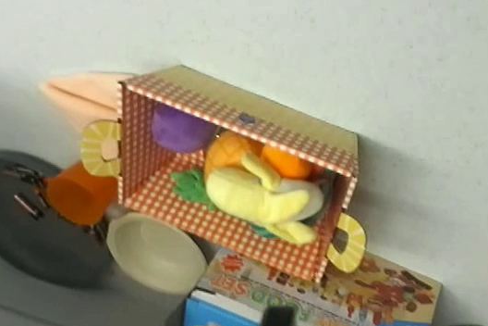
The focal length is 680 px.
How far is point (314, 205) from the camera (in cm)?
70.2
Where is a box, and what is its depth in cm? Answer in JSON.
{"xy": [176, 87], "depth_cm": 73.5}
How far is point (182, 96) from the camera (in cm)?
71.6
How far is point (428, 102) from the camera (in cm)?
72.7
